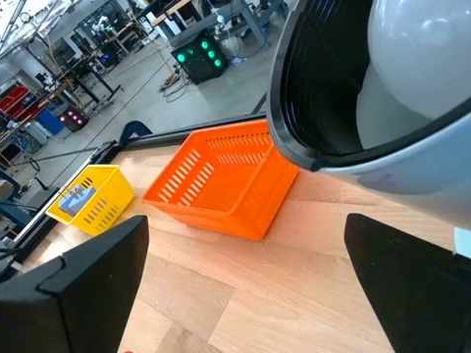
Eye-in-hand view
Input: What's the along-axis gap between the gripper tips and the orange tray at (220, 186)?
Output: about 25.1 cm
Input: Looking at the image, does the orange tray at (220, 186) sit to the right of the end effector? Yes or no?
Output: no
